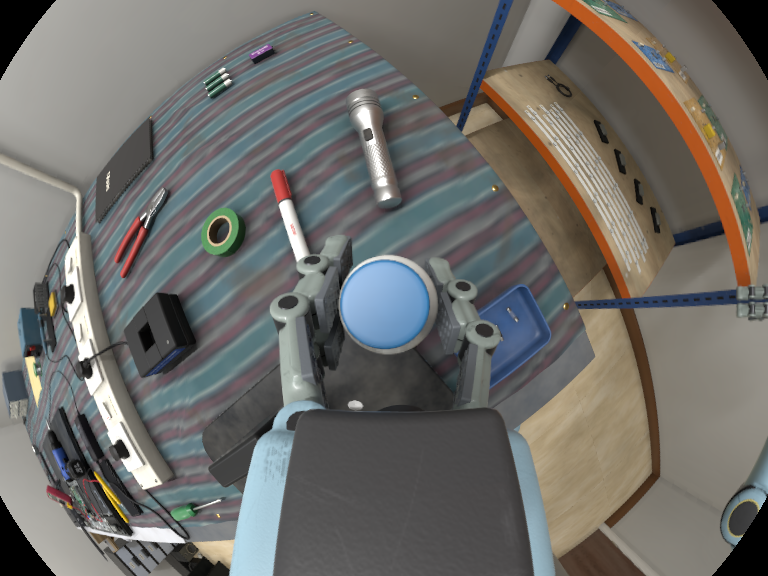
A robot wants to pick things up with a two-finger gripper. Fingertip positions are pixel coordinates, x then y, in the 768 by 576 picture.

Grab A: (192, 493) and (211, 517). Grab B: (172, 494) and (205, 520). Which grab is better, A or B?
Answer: B

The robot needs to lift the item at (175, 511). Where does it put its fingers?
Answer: [[179, 497], [197, 519]]

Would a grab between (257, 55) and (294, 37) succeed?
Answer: No

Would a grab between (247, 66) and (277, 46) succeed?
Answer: Yes

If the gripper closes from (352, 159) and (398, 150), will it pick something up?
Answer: Yes

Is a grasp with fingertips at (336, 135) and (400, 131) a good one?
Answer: Yes

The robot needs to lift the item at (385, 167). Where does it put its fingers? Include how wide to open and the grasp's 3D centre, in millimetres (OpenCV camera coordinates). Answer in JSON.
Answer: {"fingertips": [[354, 155], [394, 148]], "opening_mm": 50, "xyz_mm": [-11, -169, 296]}

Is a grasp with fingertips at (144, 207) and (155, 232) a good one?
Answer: Yes

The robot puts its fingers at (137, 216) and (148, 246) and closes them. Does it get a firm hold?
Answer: Yes

